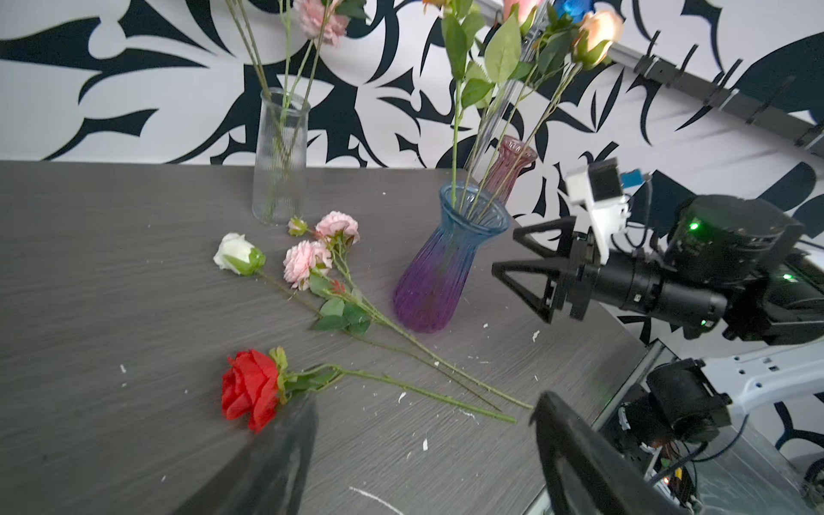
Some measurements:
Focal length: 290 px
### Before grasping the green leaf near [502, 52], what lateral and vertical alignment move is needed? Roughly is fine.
right 10 cm / up 13 cm

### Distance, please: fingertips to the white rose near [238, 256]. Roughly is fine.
41 cm

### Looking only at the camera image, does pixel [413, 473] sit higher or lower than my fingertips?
lower

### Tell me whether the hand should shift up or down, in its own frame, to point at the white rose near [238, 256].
down

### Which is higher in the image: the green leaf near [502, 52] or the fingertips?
the green leaf near [502, 52]

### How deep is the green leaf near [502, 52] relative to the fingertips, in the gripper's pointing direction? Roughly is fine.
36 cm

